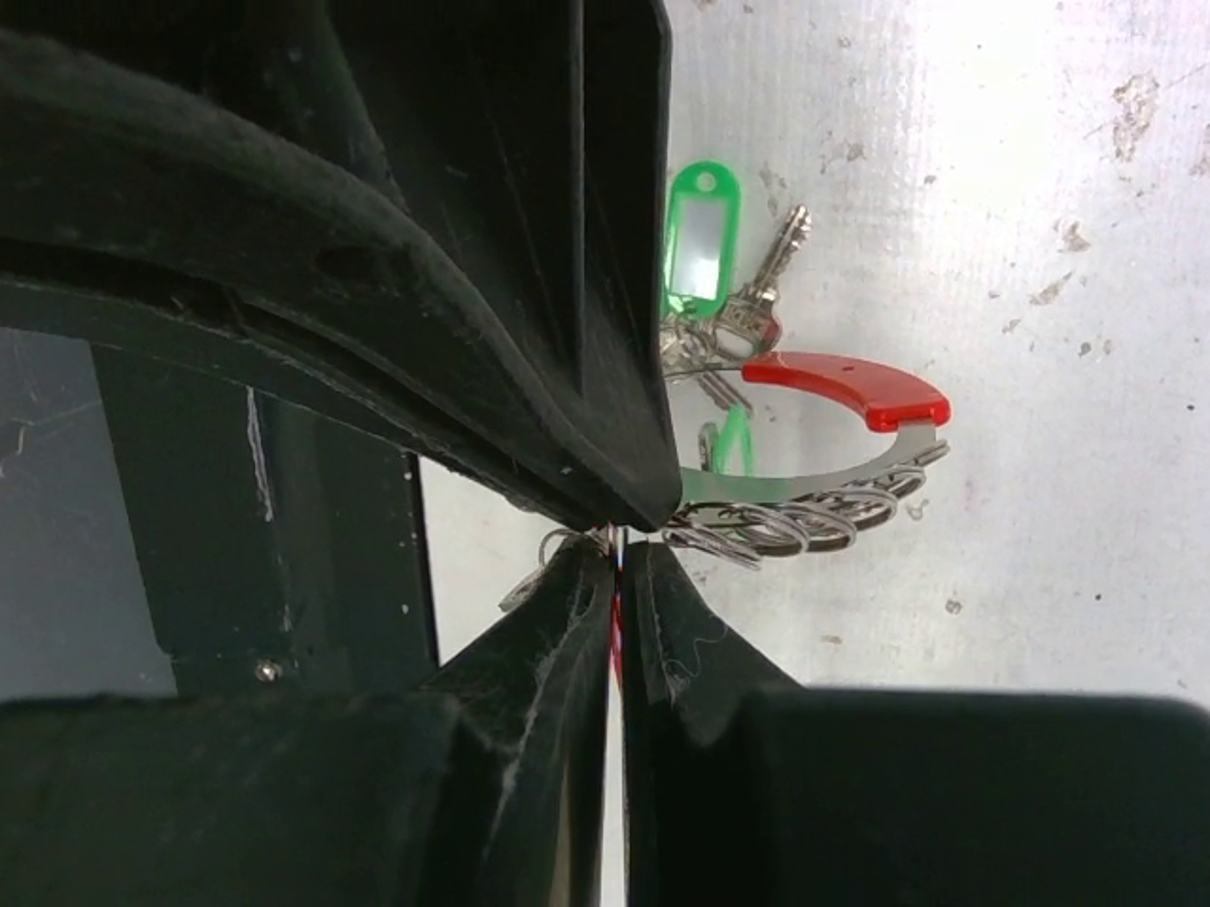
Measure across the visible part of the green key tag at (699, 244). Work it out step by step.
Real span ≈ 4.9 cm
Endpoints: (691, 318), (709, 160)
Span in the image = √((709 - 691)² + (318 - 160)²) = 159 px
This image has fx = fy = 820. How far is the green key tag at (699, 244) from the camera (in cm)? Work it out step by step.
Depth = focal length × real span / span in the image = 820 × 4.9 / 159 = 25.3 cm
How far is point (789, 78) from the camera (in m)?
0.241
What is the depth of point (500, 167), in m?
0.098
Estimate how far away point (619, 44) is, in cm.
11.1
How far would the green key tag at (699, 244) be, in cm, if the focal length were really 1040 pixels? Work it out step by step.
Depth = focal length × real span / span in the image = 1040 × 4.9 / 159 = 32.1 cm
